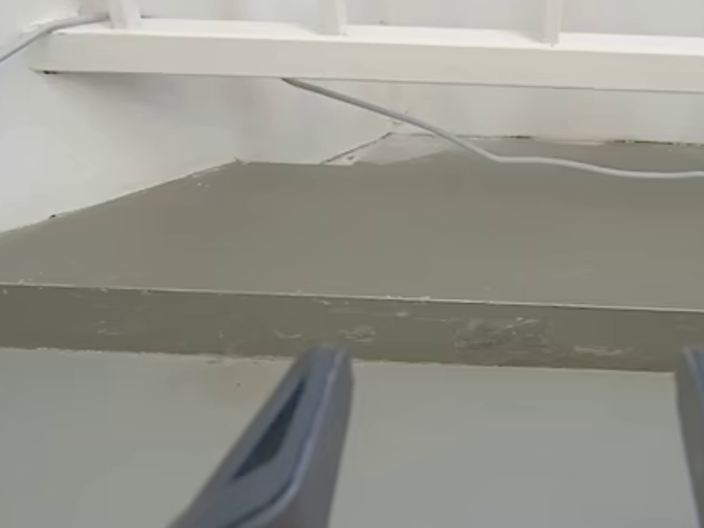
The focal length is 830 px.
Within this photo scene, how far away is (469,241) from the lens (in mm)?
812

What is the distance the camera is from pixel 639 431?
68.1 centimetres

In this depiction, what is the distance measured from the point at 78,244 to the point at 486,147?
1.566ft

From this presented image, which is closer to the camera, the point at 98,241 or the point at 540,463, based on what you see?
the point at 540,463

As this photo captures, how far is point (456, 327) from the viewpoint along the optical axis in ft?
2.441

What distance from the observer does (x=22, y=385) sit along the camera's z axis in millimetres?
802

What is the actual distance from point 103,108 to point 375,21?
33.0 centimetres

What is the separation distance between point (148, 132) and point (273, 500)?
865 mm

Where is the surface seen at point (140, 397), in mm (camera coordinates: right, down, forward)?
(-191, 123, 773)

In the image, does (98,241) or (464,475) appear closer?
(464,475)

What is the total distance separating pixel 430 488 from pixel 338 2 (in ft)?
1.405

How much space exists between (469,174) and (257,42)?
280 mm

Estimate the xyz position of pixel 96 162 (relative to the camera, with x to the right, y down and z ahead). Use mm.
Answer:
(-257, -102, 893)

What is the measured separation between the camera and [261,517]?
0.081 m

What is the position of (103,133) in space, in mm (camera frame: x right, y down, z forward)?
(-246, -129, 880)

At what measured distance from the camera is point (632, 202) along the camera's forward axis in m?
0.850

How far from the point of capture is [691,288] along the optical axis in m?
0.720

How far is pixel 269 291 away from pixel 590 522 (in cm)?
35.0

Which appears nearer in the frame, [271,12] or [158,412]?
[158,412]

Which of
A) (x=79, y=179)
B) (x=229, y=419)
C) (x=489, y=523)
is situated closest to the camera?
(x=489, y=523)

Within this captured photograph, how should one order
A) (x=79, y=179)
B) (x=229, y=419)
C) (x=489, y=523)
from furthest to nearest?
(x=79, y=179), (x=229, y=419), (x=489, y=523)

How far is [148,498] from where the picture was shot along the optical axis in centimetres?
67.7

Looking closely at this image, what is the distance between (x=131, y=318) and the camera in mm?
804
